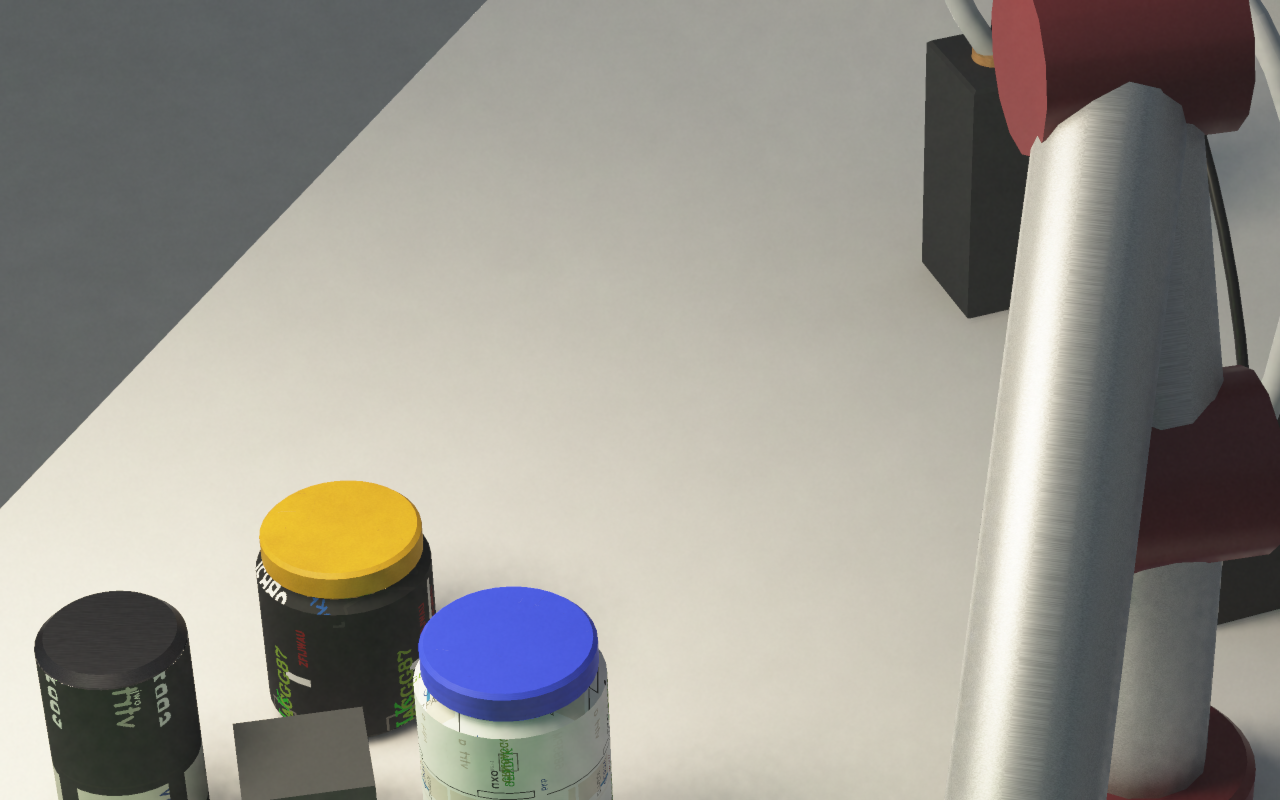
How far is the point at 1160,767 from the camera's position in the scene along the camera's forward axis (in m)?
1.528

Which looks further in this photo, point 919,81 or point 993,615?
point 919,81

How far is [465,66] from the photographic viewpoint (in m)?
2.158

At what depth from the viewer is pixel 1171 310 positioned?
1433mm

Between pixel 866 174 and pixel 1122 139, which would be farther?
pixel 866 174

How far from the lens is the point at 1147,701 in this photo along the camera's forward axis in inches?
59.34

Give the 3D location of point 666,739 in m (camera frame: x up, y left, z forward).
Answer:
(-0.158, -0.012, 1.634)

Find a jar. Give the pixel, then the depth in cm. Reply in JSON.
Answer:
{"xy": [344, 601], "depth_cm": 159.2}

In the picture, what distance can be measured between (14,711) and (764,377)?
448 mm

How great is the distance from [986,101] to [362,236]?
382 millimetres

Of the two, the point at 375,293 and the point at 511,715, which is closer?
the point at 511,715

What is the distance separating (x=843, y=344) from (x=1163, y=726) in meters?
0.434

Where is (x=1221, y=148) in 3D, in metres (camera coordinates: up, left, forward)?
(0.147, -0.340, 2.053)

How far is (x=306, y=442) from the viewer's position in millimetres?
1837

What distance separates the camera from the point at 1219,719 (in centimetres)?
158.1

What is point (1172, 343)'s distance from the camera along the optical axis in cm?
143.5

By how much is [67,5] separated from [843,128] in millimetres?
2067

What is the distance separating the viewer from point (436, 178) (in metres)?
2.050
